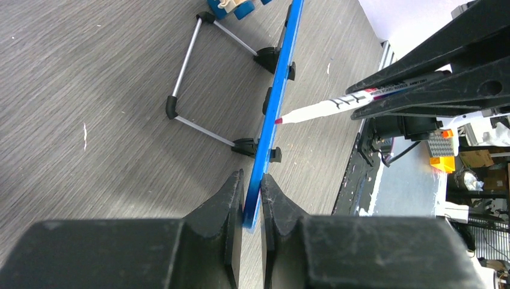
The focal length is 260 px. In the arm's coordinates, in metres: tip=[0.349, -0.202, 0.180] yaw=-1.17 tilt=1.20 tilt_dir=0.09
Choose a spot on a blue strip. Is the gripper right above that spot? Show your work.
Blue strip: at (261, 165)
Going straight down, the gripper lands at: (154, 189)
Gap right in the image ≈ -0.006 m (as if seen from straight overhead; perspective puts the point's pixel right of the landing spot)
Gap up in the image ≈ 0.005 m
Image right, in the arm's axes = (cos(yaw), sin(yaw)) = (cos(-1.17), sin(-1.17)) = (0.390, -0.921)
Image up, in the arm's axes = (-sin(yaw), cos(yaw)) = (0.921, 0.390)
Move = gap right × image right + gap up × image up = -0.006 × (0.390, -0.921) + 0.005 × (0.921, 0.390) = (0.002, 0.007) m
Target = tip + move = (0.349, -0.202) + (0.002, 0.007) = (0.351, -0.195) m
Length of the move = √(0.002² + 0.007²) = 0.007 m
Lined up (within 0.02 m)? 0.007 < 0.02, so yes
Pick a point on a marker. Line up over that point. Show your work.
Marker: at (335, 105)
Going straight down, the gripper lands at: (154, 189)
Gap right in the image ≈ 0.050 m
Gap up in the image ≈ 0.048 m
Image right, in the arm's axes = (cos(yaw), sin(yaw)) = (cos(-1.17), sin(-1.17)) = (0.390, -0.921)
Image up, in the arm's axes = (-sin(yaw), cos(yaw)) = (0.921, 0.390)
Move = gap right × image right + gap up × image up = 0.050 × (0.390, -0.921) + 0.048 × (0.921, 0.390) = (0.064, -0.027) m
Target = tip + move = (0.349, -0.202) + (0.064, -0.027) = (0.413, -0.229) m
Length of the move = √(0.064² + (-0.027)²) = 0.069 m
Lined up before moving (within 0.02 m)? 0.069 ≥ 0.02, so no
